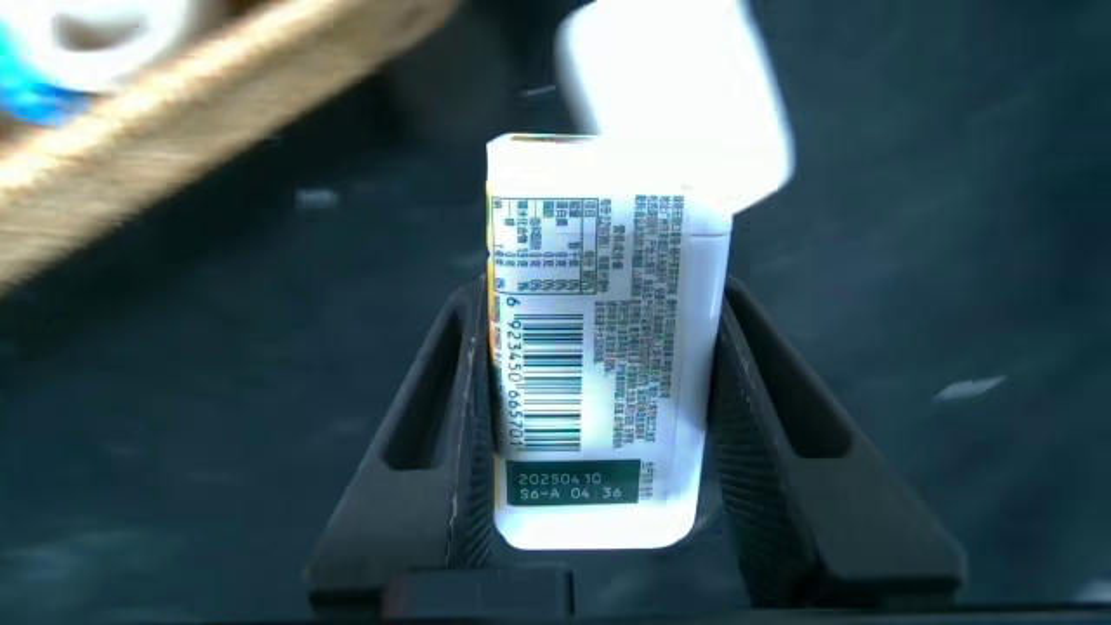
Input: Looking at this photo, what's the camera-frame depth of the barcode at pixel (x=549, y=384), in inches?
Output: 3.9
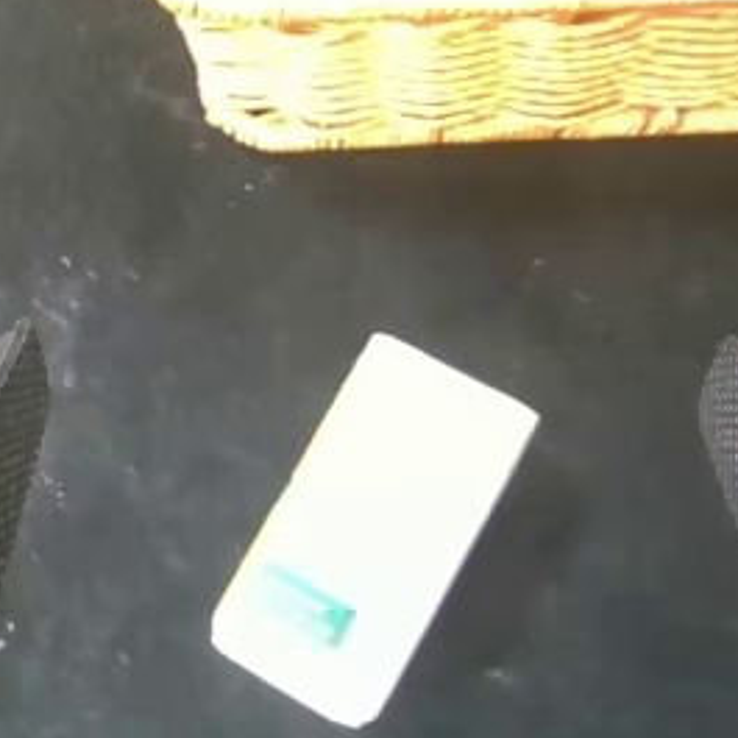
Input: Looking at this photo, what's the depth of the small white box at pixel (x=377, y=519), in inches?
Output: 7.9
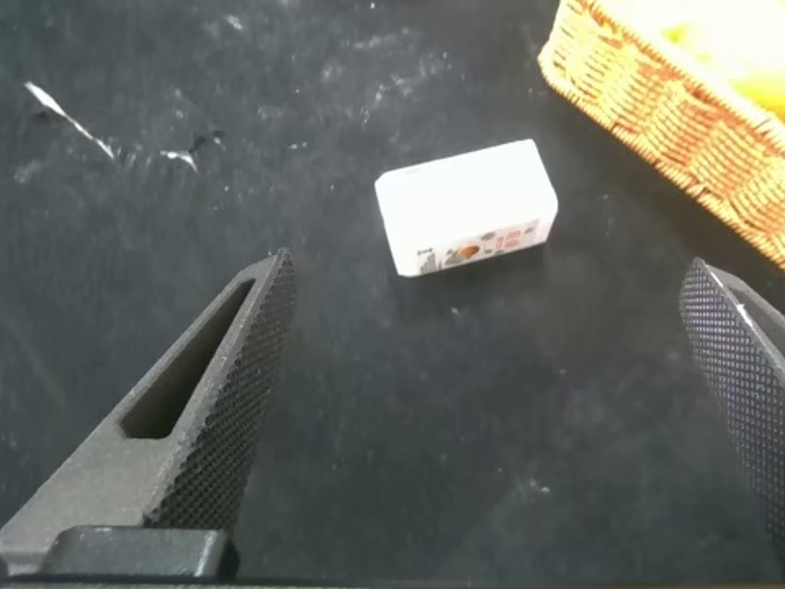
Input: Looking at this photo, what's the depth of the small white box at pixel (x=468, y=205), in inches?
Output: 9.9
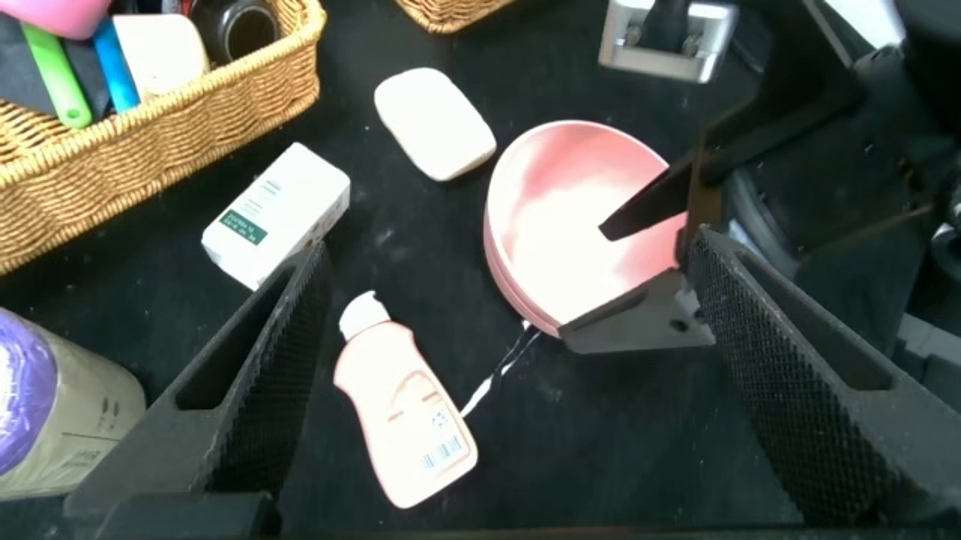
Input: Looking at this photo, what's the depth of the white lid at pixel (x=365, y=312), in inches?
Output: 11.0
